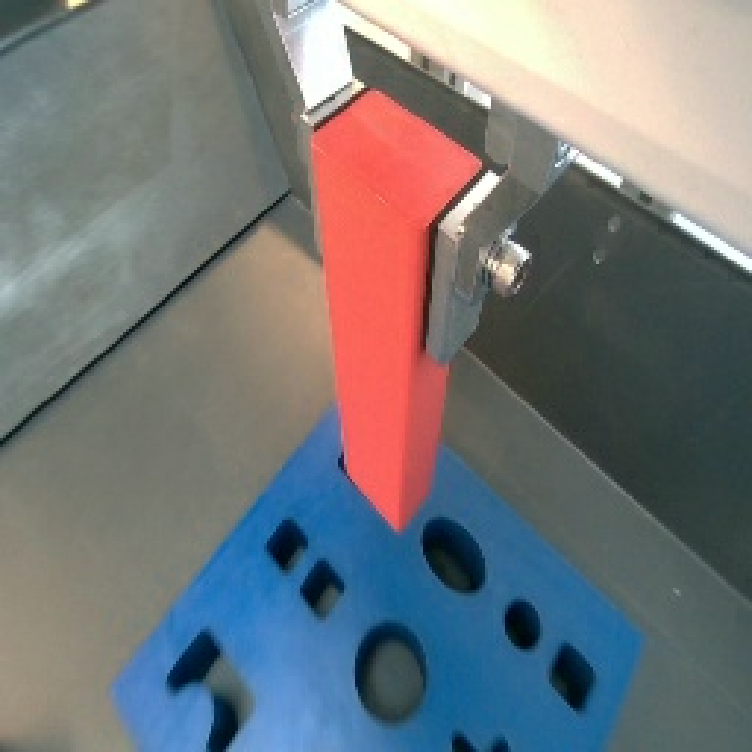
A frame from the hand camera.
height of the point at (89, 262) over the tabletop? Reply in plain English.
Its height is 0.043 m.
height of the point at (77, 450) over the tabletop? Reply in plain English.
It's 0.000 m up.
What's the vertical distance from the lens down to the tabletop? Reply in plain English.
The camera is at 0.344 m.
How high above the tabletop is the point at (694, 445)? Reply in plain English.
Its height is 0.059 m.
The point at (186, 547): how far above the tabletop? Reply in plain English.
Its height is 0.000 m.
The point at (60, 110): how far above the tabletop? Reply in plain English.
It's 0.108 m up.
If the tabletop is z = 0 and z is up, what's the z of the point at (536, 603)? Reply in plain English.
Its height is 0.050 m.
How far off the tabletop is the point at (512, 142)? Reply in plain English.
Its height is 0.280 m.
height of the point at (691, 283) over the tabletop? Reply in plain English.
Its height is 0.130 m.
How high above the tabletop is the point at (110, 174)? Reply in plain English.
It's 0.071 m up.
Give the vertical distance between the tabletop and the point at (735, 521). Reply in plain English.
It's 0.038 m up.
